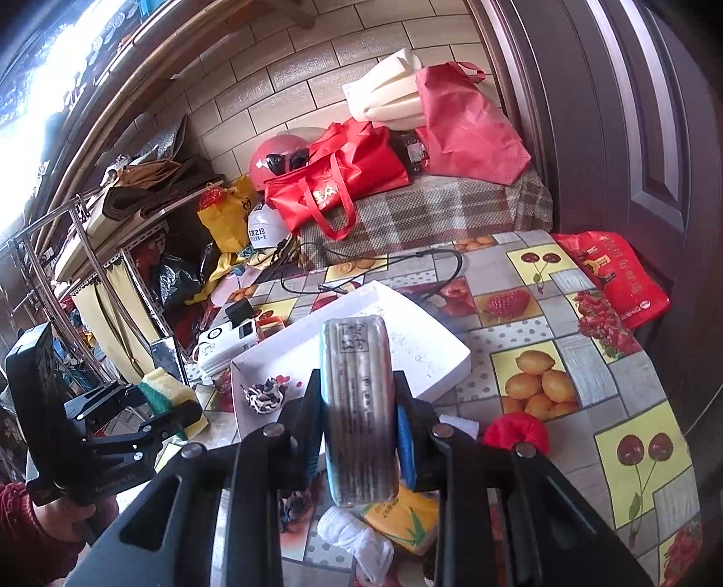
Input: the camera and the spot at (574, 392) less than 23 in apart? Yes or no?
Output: Yes.
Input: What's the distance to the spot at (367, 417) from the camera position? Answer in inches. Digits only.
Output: 3.9
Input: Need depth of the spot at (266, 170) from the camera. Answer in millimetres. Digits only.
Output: 803
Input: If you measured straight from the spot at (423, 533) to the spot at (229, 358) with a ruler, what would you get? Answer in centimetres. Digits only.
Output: 46.4
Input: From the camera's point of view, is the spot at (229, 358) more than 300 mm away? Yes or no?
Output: Yes.
